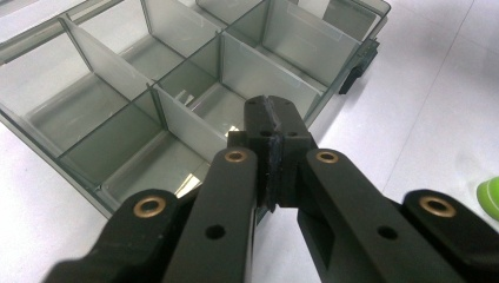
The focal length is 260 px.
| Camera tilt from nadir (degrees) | 28 |
